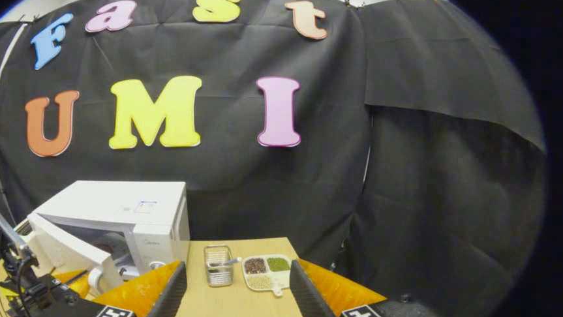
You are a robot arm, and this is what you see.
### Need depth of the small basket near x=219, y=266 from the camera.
About 0.492 m.

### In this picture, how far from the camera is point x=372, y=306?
About 0.068 m.

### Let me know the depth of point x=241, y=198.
About 0.784 m.

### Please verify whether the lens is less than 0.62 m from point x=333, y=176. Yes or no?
No.

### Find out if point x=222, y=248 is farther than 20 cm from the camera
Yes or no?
Yes.

